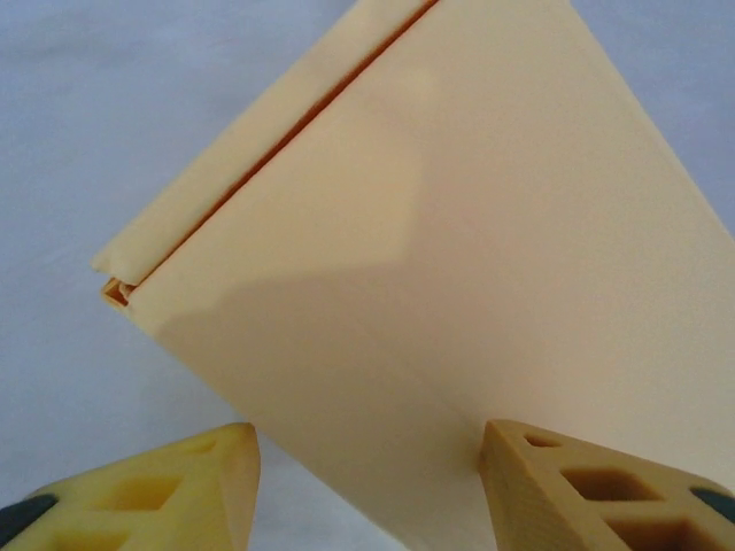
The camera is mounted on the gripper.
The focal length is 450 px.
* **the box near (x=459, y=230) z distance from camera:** 3.4 in
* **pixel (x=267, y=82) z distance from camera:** 4.6 in
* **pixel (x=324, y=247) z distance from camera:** 3.2 in
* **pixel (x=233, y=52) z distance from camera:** 4.5 in
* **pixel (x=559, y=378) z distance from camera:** 3.6 in
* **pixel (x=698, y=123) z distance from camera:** 6.0 in
